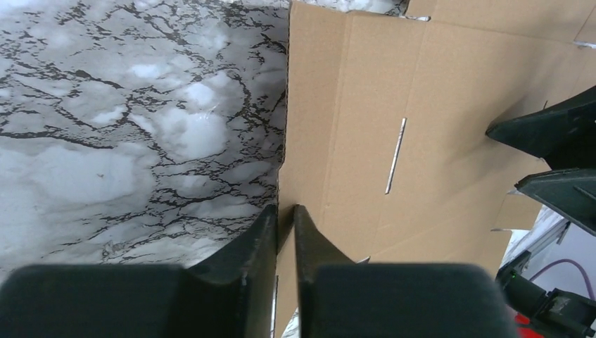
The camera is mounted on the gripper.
Prompt: With the point at 96,266 as zero, what's the depth of the point at 112,79?
Response: 73 mm

Prompt: In terms of distance from the camera, by what margin does the point at 442,232 exceed the point at 293,75?
Response: 190 mm

Prompt: What's the z-distance of the point at 373,106 from the camera?
Response: 186 mm

Prompt: Given 200 mm, is the point at 502,204 nearer the camera than that? (Y/N)
Response: N

Prompt: Let me know the depth of the point at 502,89.
Response: 272 mm

Prompt: How much is the distance from the point at 502,89 to the point at 502,204?
Response: 196 mm

